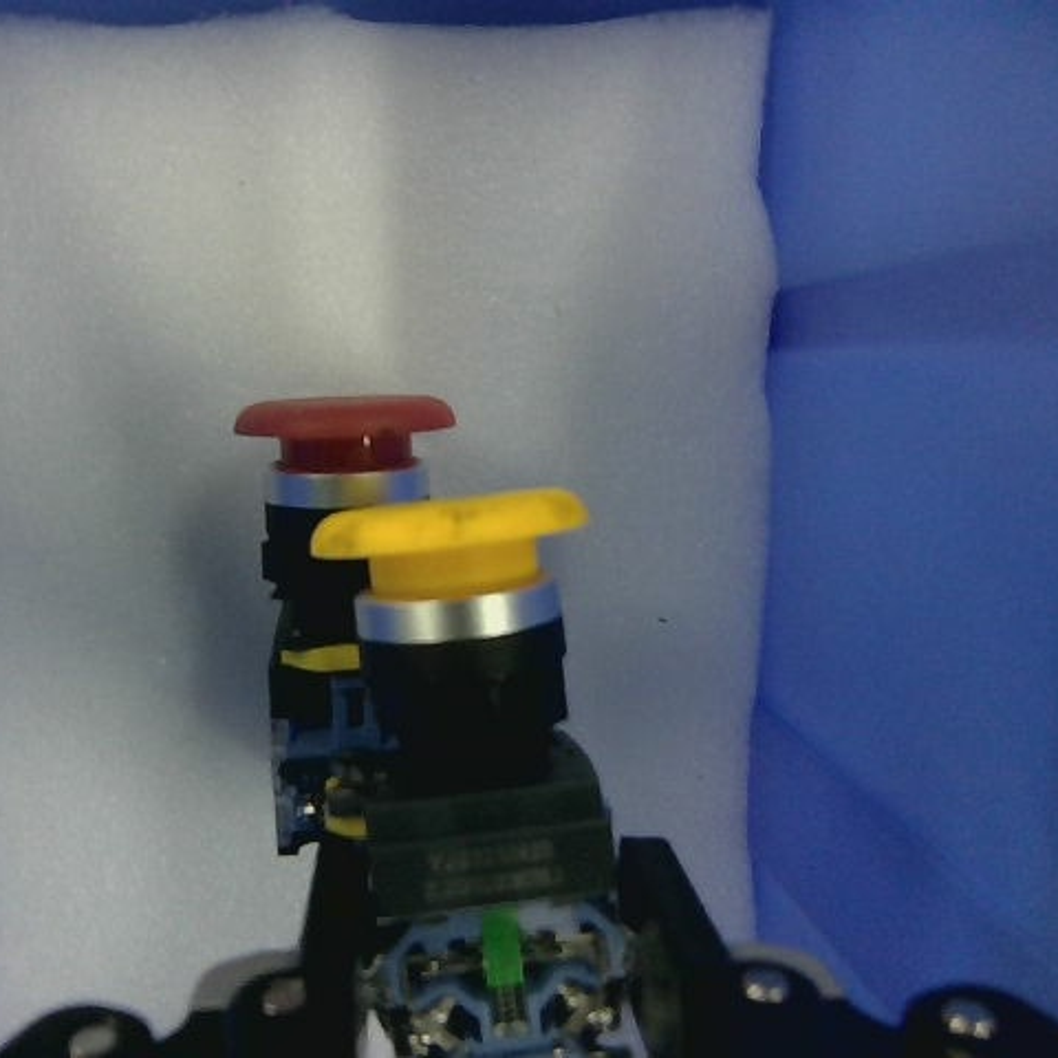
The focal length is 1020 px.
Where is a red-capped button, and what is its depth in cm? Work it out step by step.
Position in the image: (331, 435)
Edges: (343, 398), (345, 473)
Apparent size = sqrt((345 - 343)**2 + (473 - 398)**2) = 75 px
True size ~ 1.3 cm
Distance from the camera = focal length * true size / apparent size = 1020 * 1.3 / 75 = 17.7 cm
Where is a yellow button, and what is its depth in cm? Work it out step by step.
Position in the image: (435, 549)
Edges: (446, 501), (456, 595)
Apparent size = sqrt((456 - 446)**2 + (595 - 501)**2) = 95 px
True size ~ 1.3 cm
Distance from the camera = focal length * true size / apparent size = 1020 * 1.3 / 95 = 14.0 cm
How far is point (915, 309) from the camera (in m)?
0.16
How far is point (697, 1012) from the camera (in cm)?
11.5
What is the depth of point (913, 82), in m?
0.16
